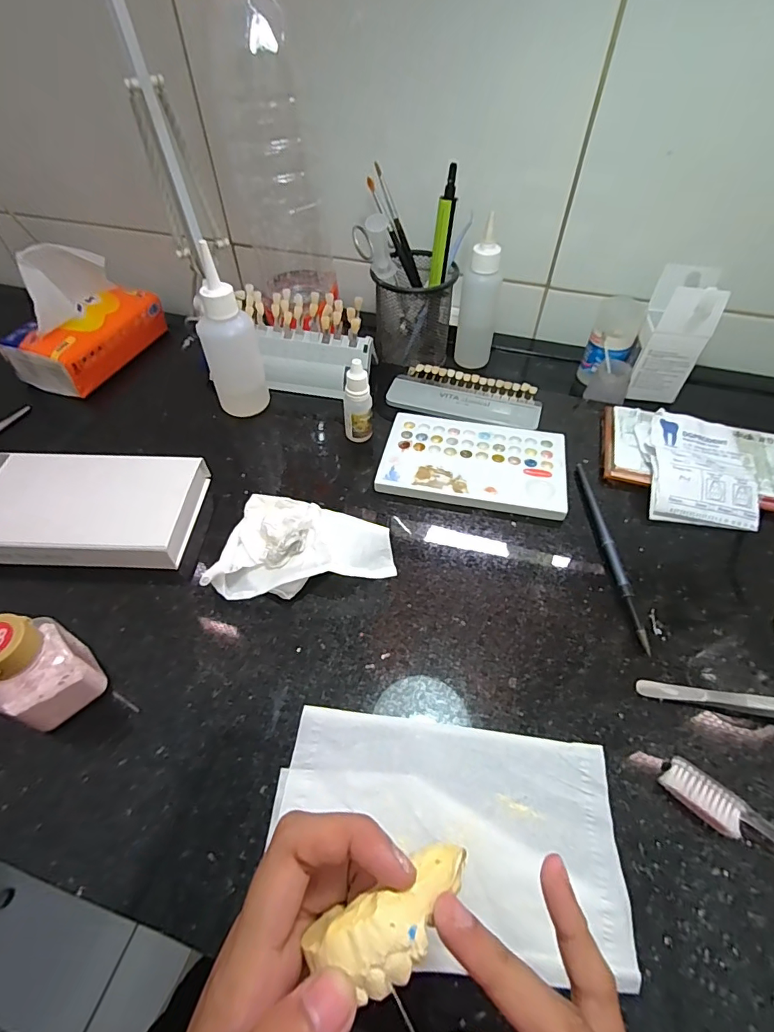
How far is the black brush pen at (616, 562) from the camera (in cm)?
34.6
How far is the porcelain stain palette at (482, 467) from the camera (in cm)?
39.9
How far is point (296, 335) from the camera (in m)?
0.419
